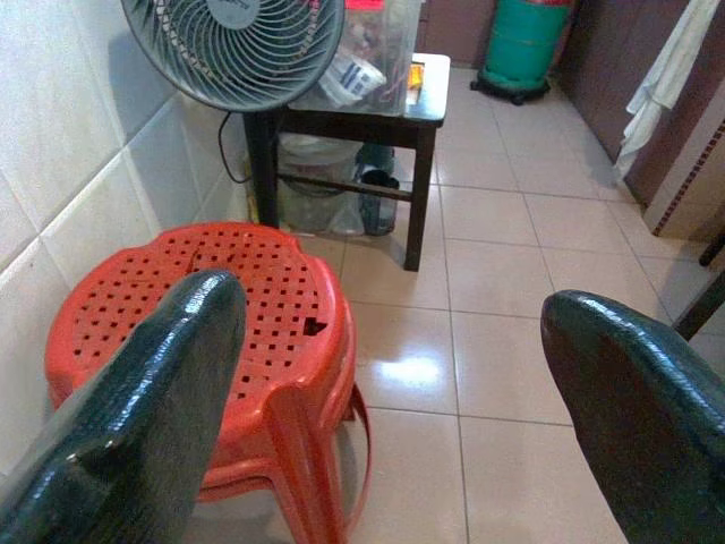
The depth of the stool at (272, 312) is forty-eight centimetres.
Checking the surface at (416, 287) against the surface at (99, 308), the farther from the camera turns out to be the surface at (416, 287).
From the camera's viewpoint, the closer of the surface at (215, 238) and the surface at (426, 524) is the surface at (215, 238).
As the crow flies, the stool at (272, 312) to the surface at (215, 238) is fourteen centimetres.
